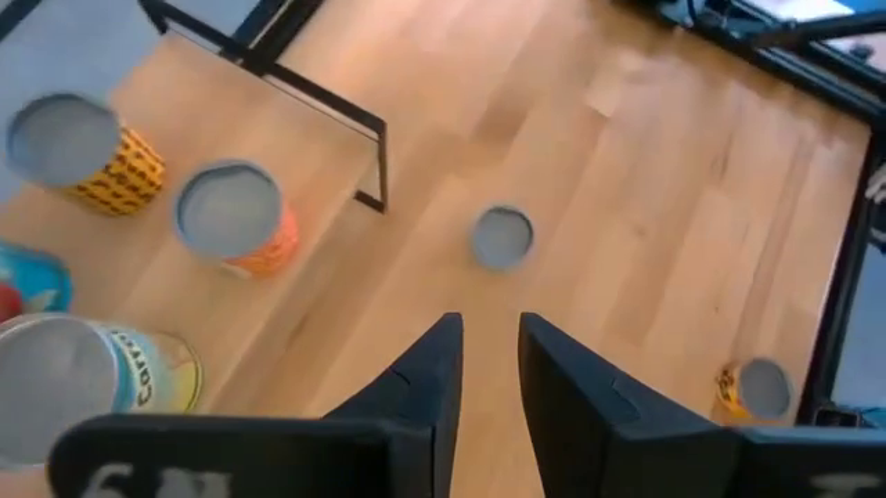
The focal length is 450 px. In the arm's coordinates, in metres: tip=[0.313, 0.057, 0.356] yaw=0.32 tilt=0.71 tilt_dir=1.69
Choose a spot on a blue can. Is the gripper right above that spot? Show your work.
Blue can: at (35, 274)
Where the gripper would land: (396, 394)
Offset right in the picture ≈ -0.233 m
Offset up in the picture ≈ 0.060 m
Picture right, in the arm's axes = (cos(yaw), sin(yaw)) = (cos(0.32), sin(0.32)) = (0.949, 0.315)
Picture up, in the arm's axes = (-sin(yaw), cos(yaw)) = (-0.315, 0.949)
Move = offset right · picture right + offset up · picture up = -0.233 · (0.949, 0.315) + 0.060 · (-0.315, 0.949) = (-0.240, -0.016) m
New position = tip + move = (0.313, 0.057) + (-0.240, -0.016) = (0.073, 0.041) m
Distance to move = √((-0.240)² + (-0.016)²) = 0.241 m
Lined up (within 0.02 m)? 0.241 ≥ 0.02, so no
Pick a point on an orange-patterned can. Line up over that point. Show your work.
Orange-patterned can: at (236, 216)
Where the gripper would land: (396, 394)
Offset right in the picture ≈ -0.114 m
Offset up in the picture ≈ 0.095 m
Picture right, in the arm's axes = (cos(yaw), sin(yaw)) = (cos(0.32), sin(0.32)) = (0.949, 0.315)
Picture up, in the arm's axes = (-sin(yaw), cos(yaw)) = (-0.315, 0.949)
Move = offset right · picture right + offset up · picture up = -0.114 · (0.949, 0.315) + 0.095 · (-0.315, 0.949) = (-0.138, 0.054) m
New position = tip + move = (0.313, 0.057) + (-0.138, 0.054) = (0.175, 0.111) m
Distance to move = √((-0.138)² + 0.054²) = 0.148 m
Lined up already (within 0.02 m)? 0.148 ≥ 0.02, so no
